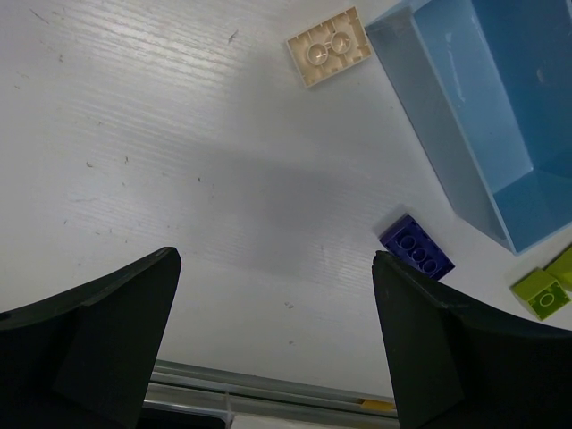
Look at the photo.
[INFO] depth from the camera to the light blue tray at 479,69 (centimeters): 24.5
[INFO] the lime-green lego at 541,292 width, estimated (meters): 0.035
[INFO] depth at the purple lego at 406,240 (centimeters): 28.3
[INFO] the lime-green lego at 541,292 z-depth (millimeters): 304
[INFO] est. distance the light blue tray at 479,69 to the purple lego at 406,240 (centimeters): 13.5
